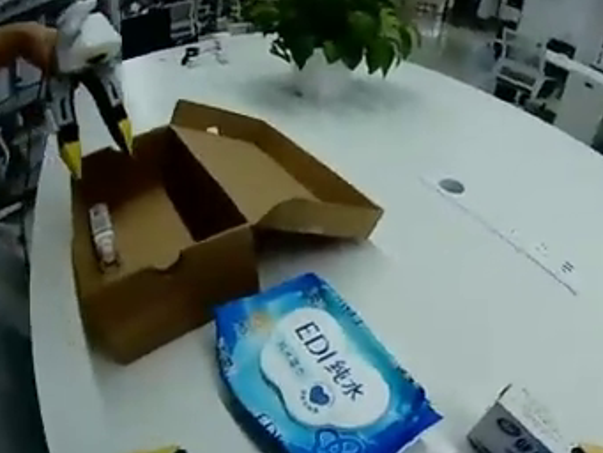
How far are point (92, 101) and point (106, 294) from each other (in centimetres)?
102.3

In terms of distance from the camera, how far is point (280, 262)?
1.324 ft

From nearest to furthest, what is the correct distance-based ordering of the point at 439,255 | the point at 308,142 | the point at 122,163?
the point at 439,255 → the point at 122,163 → the point at 308,142

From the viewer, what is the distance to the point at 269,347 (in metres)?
0.275

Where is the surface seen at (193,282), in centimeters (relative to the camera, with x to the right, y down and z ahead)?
(-9.3, 4.4, 30.6)

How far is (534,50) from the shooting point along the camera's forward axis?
2.553m

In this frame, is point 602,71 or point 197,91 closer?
point 197,91

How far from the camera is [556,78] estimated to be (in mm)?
2528

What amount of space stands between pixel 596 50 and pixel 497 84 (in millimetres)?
2450

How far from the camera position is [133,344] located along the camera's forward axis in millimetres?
297

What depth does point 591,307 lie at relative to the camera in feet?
1.098

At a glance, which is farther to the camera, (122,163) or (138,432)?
(122,163)

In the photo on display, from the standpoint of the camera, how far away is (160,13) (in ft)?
7.991

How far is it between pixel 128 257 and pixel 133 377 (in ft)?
0.549

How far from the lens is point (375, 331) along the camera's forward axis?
0.325 m

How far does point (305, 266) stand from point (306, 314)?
102 millimetres

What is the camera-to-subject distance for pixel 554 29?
12.485ft

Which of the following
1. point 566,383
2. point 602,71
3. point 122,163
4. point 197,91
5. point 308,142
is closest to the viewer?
point 566,383

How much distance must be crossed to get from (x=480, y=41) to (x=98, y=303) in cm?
571.4

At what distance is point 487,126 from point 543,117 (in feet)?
9.008

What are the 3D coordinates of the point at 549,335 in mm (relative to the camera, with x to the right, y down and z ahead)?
(252, 106, 308)

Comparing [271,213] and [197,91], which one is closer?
[271,213]

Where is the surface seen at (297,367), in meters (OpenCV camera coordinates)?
(-0.005, 0.102, 0.260)
